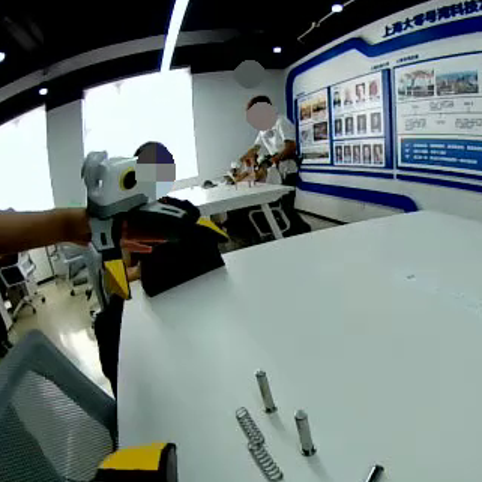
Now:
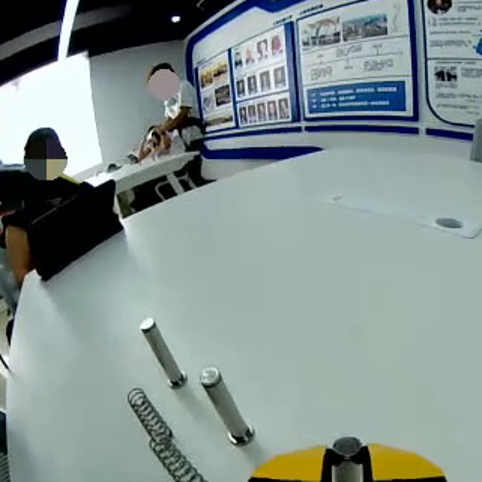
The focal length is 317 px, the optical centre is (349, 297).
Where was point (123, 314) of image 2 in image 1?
[224, 343]
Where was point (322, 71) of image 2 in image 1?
[416, 122]
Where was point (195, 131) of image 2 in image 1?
[292, 165]
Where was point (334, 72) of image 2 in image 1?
[427, 125]
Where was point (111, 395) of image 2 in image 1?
[217, 406]
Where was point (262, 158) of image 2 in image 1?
[354, 199]
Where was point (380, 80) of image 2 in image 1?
[470, 138]
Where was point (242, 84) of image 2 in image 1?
[339, 124]
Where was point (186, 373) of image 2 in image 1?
[277, 405]
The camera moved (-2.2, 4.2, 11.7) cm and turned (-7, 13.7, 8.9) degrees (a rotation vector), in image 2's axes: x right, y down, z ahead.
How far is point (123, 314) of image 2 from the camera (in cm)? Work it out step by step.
In image 1: (224, 343)
Lens distortion: too large to triangulate
Depth: about 29.3 cm
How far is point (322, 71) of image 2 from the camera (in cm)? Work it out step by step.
In image 1: (416, 122)
Lens distortion: too large to triangulate
Depth: about 222.4 cm
